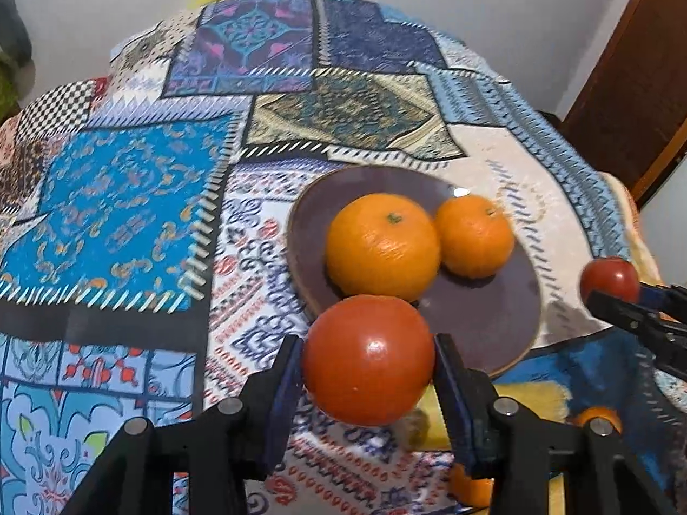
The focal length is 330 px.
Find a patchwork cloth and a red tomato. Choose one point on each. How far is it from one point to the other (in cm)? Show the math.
Patchwork cloth: pixel (114, 212), depth ≈ 19.9 cm
Red tomato: pixel (369, 358), depth ≈ 9.2 cm
Offset across the image ≈ 20.7 cm
Depth offset = 19.9 − 9.2 = 10.7 cm
Straight-line distance = √(offset across the image² + depth offset²) = √(20.7² + 10.7²) = 23.3 cm
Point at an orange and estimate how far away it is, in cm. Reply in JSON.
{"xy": [472, 488], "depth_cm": 12.8}
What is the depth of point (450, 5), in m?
1.156
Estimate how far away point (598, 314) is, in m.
0.173
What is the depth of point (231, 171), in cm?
25.1
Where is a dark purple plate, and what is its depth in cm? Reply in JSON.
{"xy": [483, 321], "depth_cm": 21.9}
